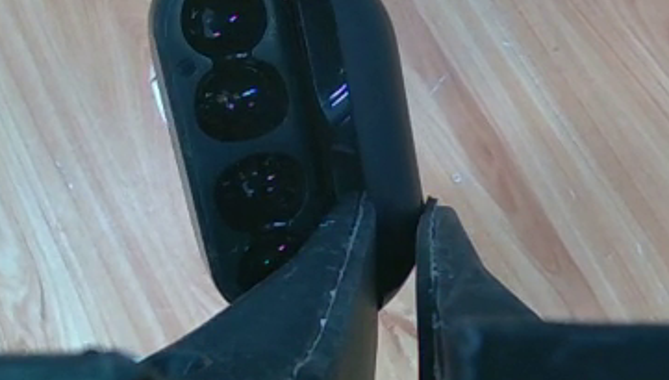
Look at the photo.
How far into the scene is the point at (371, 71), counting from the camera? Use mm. 140 millimetres, roughly.
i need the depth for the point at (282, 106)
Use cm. I'd say 14.7 centimetres.
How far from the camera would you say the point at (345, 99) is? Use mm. Approximately 140 millimetres.
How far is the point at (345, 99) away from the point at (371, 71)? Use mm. That's roughly 7 millimetres.
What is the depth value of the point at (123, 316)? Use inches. Roughly 12.6 inches from the viewpoint.
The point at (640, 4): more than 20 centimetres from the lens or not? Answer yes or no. yes
